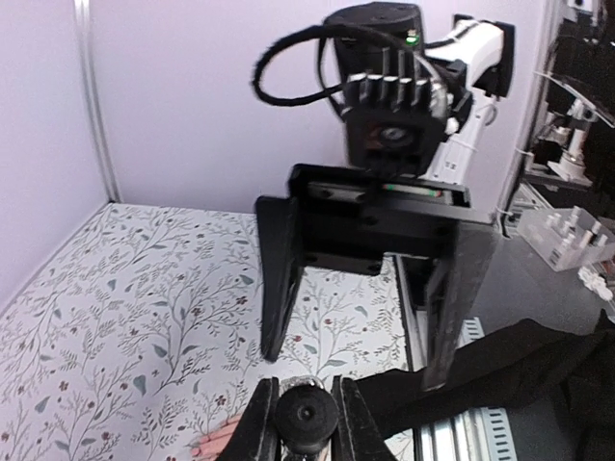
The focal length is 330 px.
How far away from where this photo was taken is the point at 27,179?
0.50 m

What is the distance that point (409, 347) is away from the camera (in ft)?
1.46

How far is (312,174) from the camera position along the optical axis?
0.18 meters

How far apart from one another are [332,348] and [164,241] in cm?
40.5

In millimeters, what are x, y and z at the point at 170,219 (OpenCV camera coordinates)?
(-309, -23, 696)

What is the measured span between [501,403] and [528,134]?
1.830ft

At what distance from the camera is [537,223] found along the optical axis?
25.43 inches

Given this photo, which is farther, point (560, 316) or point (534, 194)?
point (534, 194)

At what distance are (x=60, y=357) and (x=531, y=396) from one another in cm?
67.6

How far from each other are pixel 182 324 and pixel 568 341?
578mm

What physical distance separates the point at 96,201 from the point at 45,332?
1.411 feet

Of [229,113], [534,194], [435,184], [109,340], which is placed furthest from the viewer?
[534,194]

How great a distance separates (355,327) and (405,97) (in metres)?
0.43

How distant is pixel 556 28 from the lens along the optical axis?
44.9 cm

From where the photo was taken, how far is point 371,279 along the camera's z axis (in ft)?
1.86

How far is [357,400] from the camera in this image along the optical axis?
0.254 ft

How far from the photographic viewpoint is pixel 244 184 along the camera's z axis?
2.499 feet

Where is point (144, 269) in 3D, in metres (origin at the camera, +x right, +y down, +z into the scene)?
(-0.302, 0.074, 0.555)

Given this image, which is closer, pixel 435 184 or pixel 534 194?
pixel 435 184

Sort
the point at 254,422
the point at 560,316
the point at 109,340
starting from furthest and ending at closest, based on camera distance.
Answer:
the point at 560,316
the point at 109,340
the point at 254,422

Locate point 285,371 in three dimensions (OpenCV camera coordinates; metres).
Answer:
(-0.028, 0.188, 0.407)

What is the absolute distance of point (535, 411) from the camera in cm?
33.2

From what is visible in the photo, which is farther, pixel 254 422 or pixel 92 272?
pixel 92 272
